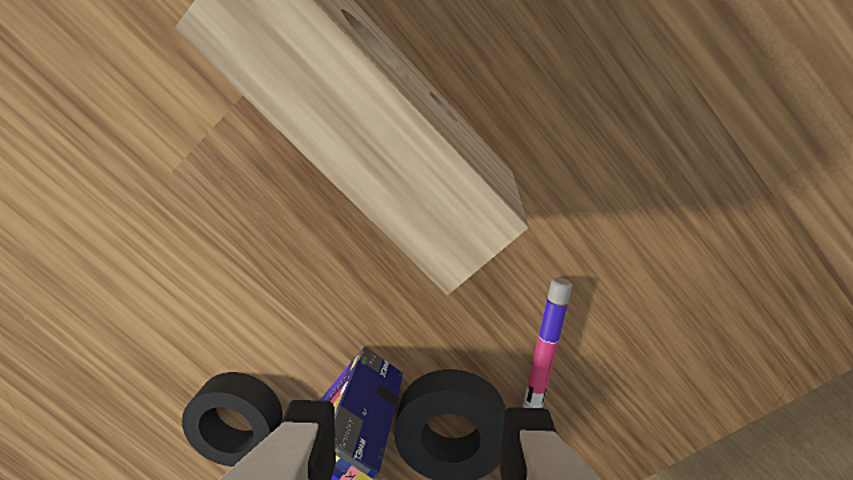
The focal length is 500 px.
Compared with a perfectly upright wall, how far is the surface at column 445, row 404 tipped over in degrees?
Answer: 90
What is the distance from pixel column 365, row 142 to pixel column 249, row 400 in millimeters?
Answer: 188
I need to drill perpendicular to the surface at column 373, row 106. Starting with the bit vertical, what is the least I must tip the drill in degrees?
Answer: 0
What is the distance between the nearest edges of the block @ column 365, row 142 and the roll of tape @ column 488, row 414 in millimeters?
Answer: 85
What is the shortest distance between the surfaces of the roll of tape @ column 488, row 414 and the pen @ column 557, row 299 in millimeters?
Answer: 6
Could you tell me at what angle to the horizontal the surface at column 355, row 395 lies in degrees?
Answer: 90
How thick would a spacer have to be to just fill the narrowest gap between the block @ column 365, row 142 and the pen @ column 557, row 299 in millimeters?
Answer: 53
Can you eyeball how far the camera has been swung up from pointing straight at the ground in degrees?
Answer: 21
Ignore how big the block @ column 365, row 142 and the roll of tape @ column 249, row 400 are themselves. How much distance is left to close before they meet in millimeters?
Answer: 151
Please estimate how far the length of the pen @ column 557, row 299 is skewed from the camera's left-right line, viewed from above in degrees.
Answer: 83
